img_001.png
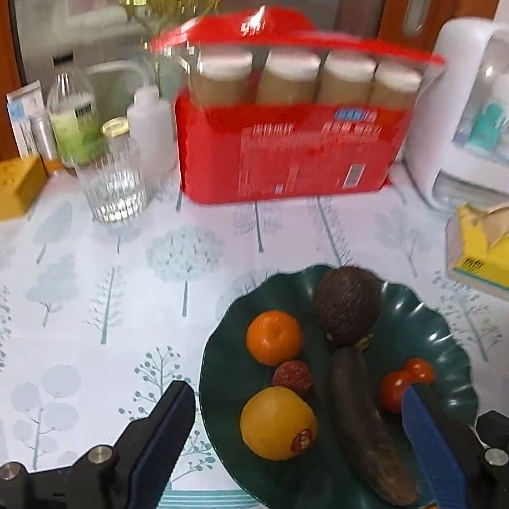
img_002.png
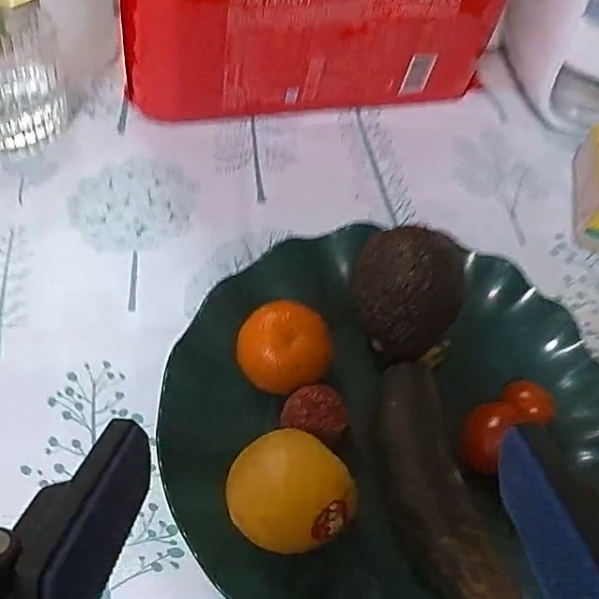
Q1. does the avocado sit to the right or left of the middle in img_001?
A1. right

